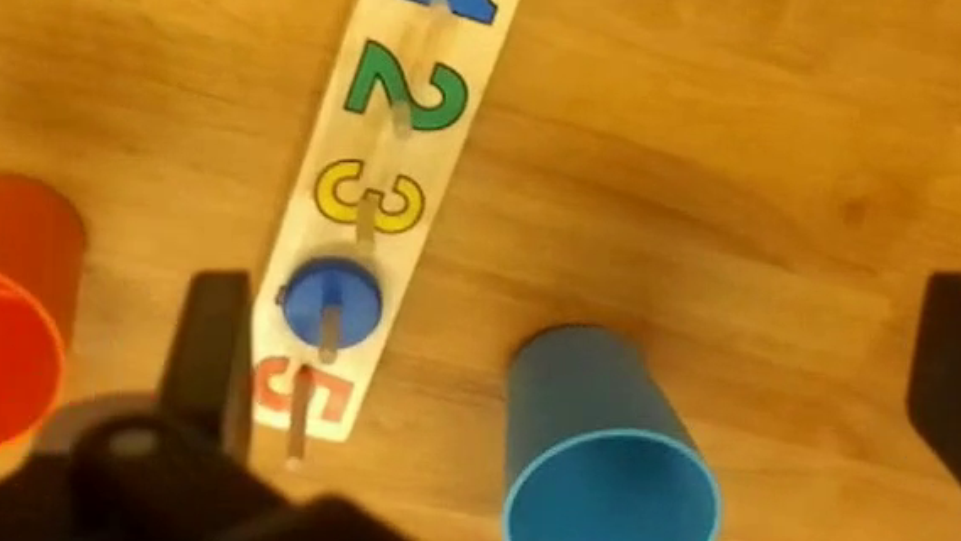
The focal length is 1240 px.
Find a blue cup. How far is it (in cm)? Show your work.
Pixel: (610, 491)
Edges: (505, 457), (700, 457)
Span in the image = 700 − 505 = 195 px
Physical span ≈ 7.6 cm
Distance = focal length × physical span ÷ span in the image = 1240 × 7.6 ÷ 195 = 48.3 cm
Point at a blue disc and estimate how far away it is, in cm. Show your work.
Pixel: (333, 279)
Edges: (282, 302), (382, 302)
Span in the image = 382 − 282 = 100 px
Physical span ≈ 3.8 cm
Distance = focal length × physical span ÷ span in the image = 1240 × 3.8 ÷ 100 = 47.1 cm
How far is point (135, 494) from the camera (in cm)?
10.5
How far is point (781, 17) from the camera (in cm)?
44.5
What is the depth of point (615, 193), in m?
0.474
